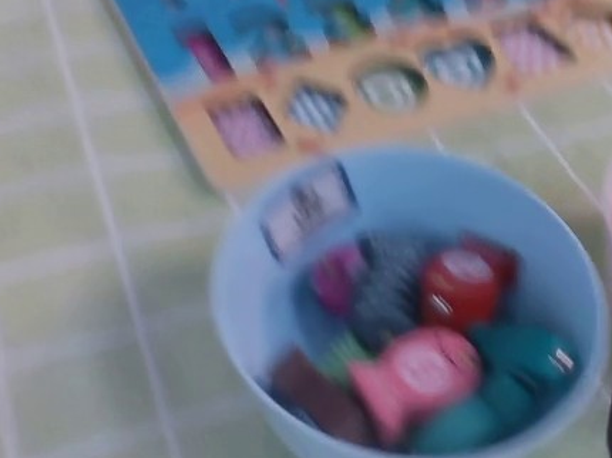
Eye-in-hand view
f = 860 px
Relative to the camera, the spot at (409,272) sits at a depth of 30.2 centimeters.
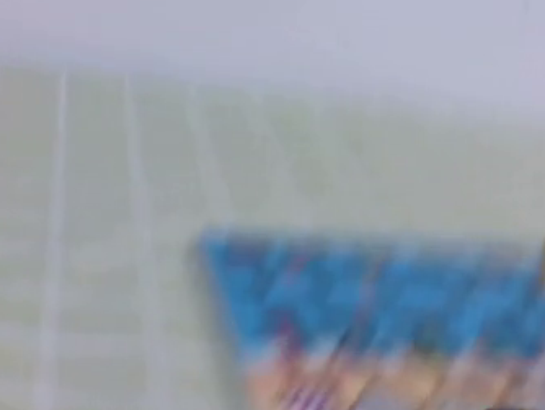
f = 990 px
Relative to the camera, the spot at (377,366) sits at a depth of 46.9 centimeters.
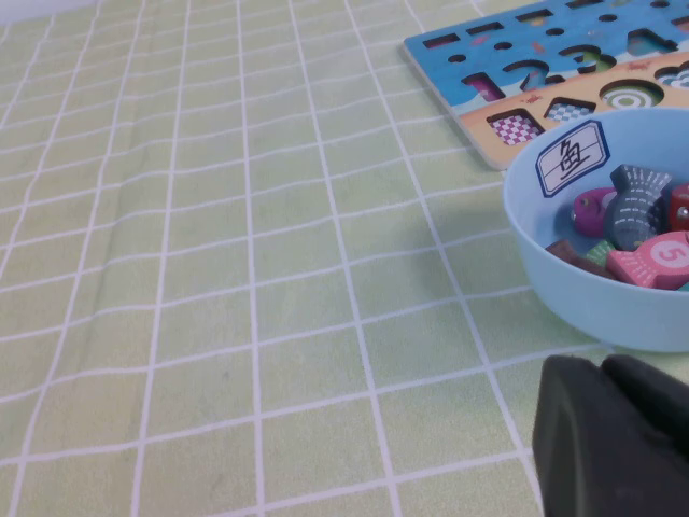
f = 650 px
Relative to the camera, the spot at (578,302) sits at a depth of 25.5 centimeters.
